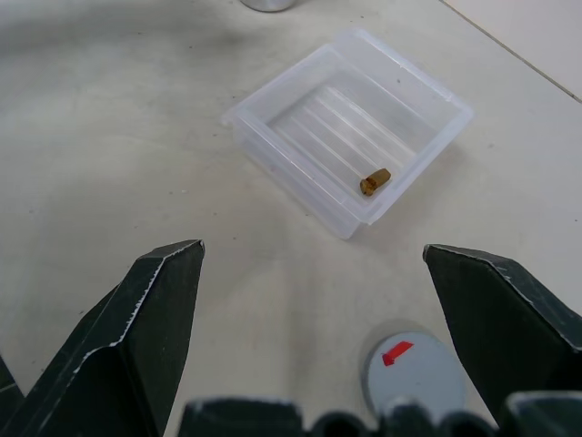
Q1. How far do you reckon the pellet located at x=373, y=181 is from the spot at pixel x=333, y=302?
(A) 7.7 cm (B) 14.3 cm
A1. A

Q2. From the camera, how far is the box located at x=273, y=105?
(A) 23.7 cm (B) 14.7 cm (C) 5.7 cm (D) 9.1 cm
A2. A

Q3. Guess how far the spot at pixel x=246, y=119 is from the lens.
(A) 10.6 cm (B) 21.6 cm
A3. B

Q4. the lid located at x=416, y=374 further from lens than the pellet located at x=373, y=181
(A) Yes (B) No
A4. B

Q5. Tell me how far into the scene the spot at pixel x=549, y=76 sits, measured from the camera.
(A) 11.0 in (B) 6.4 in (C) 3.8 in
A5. A

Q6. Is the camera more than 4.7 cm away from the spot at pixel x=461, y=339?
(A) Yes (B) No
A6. A

